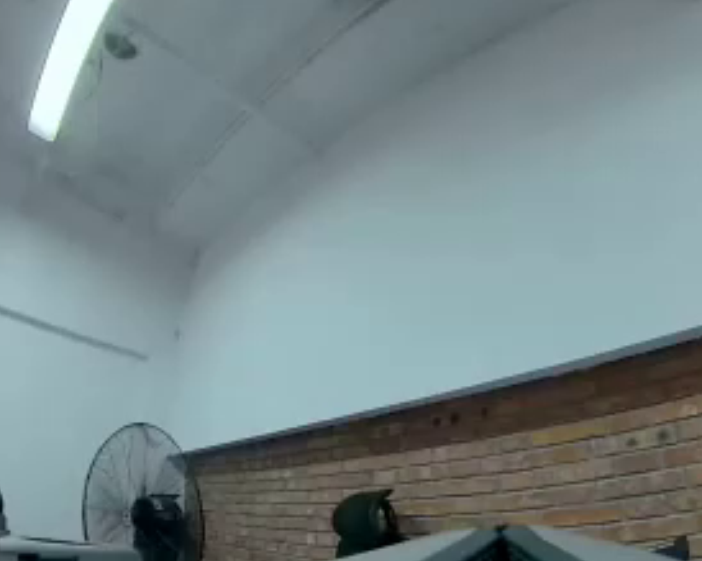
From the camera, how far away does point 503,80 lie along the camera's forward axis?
1528mm

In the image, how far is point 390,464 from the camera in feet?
4.38

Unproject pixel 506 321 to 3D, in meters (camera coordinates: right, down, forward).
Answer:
(0.433, 0.112, 1.038)

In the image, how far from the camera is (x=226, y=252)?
3083mm

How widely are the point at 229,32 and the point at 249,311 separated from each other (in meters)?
1.49

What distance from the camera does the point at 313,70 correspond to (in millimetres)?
2096

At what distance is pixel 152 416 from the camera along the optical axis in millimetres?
2917

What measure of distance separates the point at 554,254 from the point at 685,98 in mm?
681

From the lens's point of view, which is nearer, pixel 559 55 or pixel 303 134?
pixel 559 55

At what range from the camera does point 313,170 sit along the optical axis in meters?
2.48

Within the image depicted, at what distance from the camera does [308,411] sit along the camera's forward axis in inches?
62.57

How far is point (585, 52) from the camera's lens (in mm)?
1253

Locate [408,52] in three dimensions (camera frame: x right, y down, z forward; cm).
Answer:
(22.0, -116.8, 189.9)

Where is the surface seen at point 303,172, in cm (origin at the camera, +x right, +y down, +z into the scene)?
(-31.4, -67.7, 258.4)

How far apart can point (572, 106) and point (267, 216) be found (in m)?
2.02

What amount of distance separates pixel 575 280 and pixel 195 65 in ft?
7.53

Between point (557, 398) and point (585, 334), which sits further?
point (557, 398)

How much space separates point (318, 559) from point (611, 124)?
1996mm

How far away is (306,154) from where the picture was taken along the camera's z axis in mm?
2574

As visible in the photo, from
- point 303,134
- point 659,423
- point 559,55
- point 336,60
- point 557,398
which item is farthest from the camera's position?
point 303,134

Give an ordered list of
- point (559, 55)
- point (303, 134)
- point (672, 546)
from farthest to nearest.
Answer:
point (303, 134) > point (559, 55) > point (672, 546)

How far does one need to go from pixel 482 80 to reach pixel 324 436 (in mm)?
1739

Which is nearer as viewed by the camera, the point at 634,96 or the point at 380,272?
the point at 634,96
